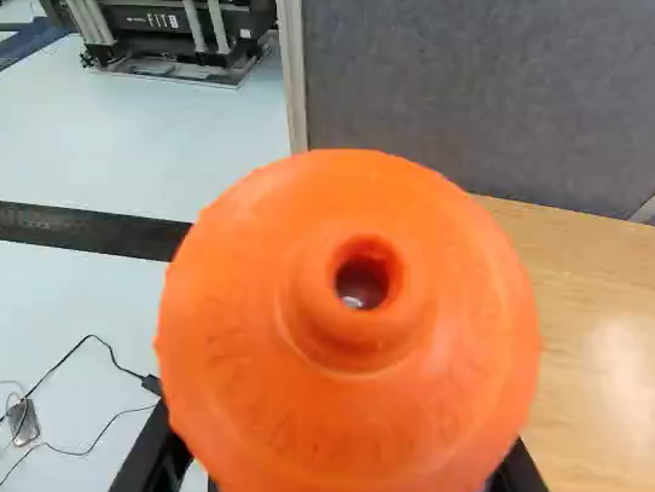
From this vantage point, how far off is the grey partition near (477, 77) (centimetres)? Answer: 58 centimeters
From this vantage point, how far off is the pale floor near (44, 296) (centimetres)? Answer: 135 centimeters
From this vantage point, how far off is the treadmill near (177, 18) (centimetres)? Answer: 234 centimeters
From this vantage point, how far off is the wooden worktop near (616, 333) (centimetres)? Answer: 50 centimeters
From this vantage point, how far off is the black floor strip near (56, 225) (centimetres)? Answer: 161 centimeters
